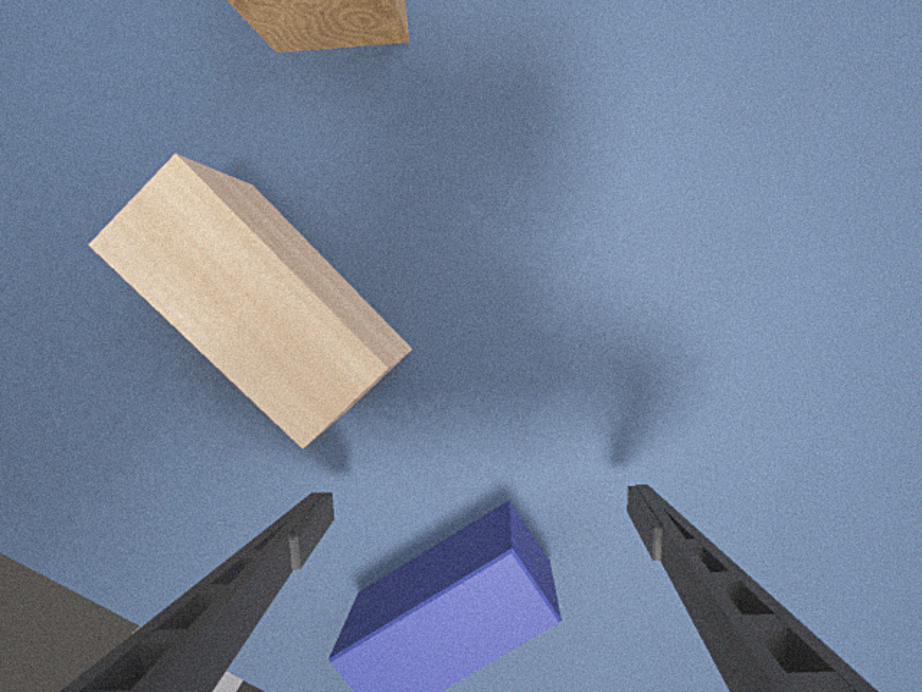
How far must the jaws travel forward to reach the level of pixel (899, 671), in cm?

About 2.1 centimeters, forward only.

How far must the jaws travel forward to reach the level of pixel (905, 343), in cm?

About 2.3 centimeters, forward only.

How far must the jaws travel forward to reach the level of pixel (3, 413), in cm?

About 2.0 centimeters, forward only.

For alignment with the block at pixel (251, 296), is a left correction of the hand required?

Yes

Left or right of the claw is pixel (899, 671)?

That's right.

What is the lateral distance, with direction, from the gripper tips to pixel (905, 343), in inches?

5.5 inches right or so.

